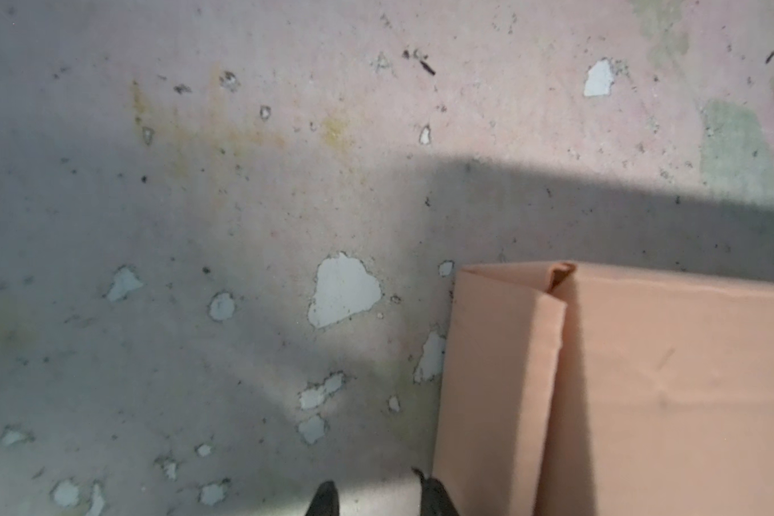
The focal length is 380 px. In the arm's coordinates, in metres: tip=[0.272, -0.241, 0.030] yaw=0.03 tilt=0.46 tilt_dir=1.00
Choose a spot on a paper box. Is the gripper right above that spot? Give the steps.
Paper box: pixel (686, 428)
Where the gripper would land: (364, 447)
Error right in the image ≈ 0.069 m
Error up in the image ≈ 0.015 m
Image right, in the arm's axes = (cos(yaw), sin(yaw)) = (cos(0.03), sin(0.03)) = (1.000, 0.030)
Image up, in the arm's axes = (-sin(yaw), cos(yaw)) = (-0.030, 1.000)
Move = error right × image right + error up × image up = 0.069 × (1.000, 0.030) + 0.015 × (-0.030, 1.000) = (0.069, 0.017) m
Goal = tip + move = (0.272, -0.241) + (0.069, 0.017) = (0.341, -0.224) m
Distance to move = √(0.069² + 0.017²) = 0.071 m
Lined up (within 0.02 m)? 0.071 ≥ 0.02, so no
